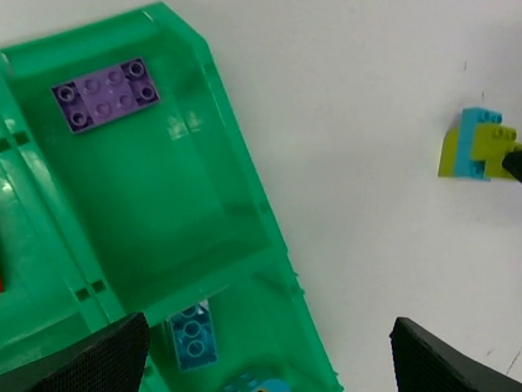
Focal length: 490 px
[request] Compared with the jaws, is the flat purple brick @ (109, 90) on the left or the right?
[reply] left
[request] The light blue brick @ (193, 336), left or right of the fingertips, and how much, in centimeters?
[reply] left by 6.7 centimeters
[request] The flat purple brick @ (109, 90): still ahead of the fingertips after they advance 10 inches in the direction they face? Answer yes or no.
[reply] no
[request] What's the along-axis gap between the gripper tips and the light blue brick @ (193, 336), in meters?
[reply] 0.111 meters
